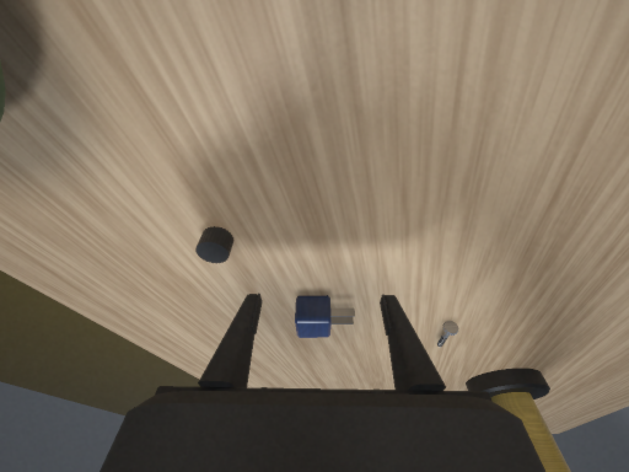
front-most of the bolt @ (x=449, y=328), pixel (x=192, y=288)	pixel (x=192, y=288)
pixel (x=52, y=272) distance from viewpoint	173 millimetres
the charger @ (x=318, y=316) z-depth	178 millimetres
the cap @ (x=215, y=245) z distance from camera	136 millimetres
pixel (x=202, y=248) distance to camera	138 millimetres
pixel (x=98, y=234) vs pixel (x=178, y=122) depth delta	44 millimetres
